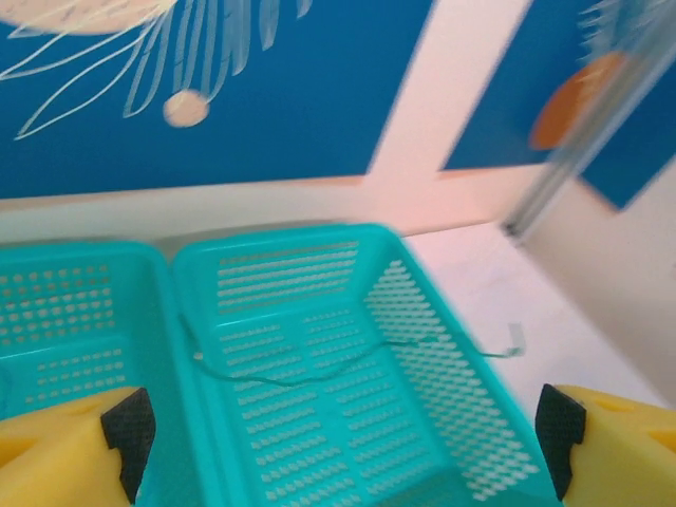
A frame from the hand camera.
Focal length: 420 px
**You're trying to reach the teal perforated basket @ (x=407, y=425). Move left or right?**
Right.

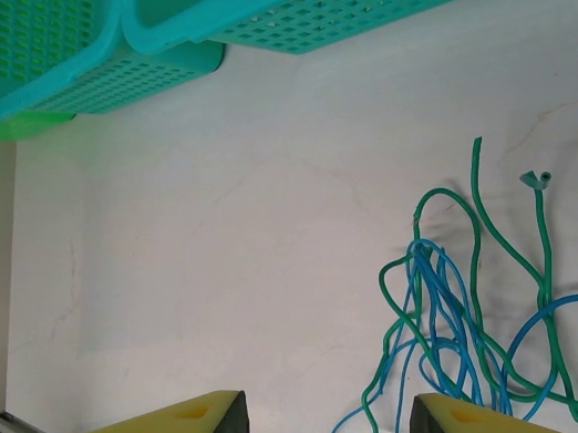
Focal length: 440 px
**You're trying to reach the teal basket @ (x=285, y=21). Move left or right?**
Left.

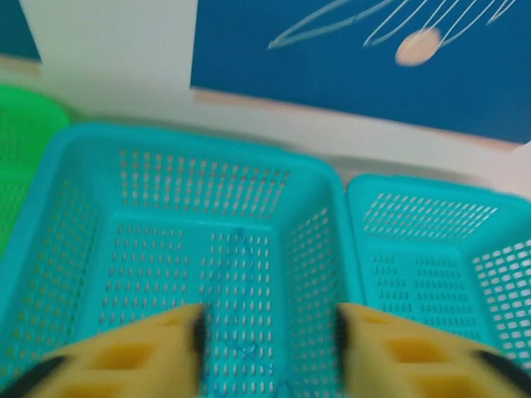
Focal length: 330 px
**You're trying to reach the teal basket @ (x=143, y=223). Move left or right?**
Left.

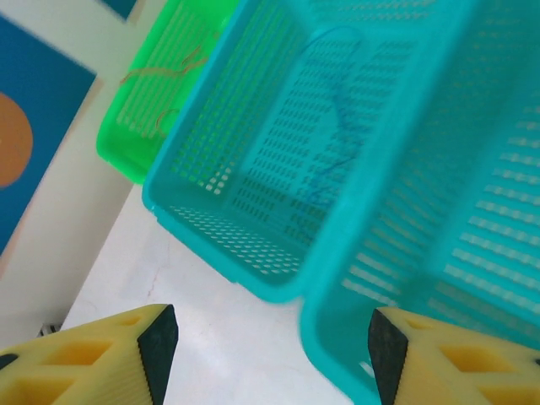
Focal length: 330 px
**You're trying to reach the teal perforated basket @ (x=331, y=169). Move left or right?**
Right.

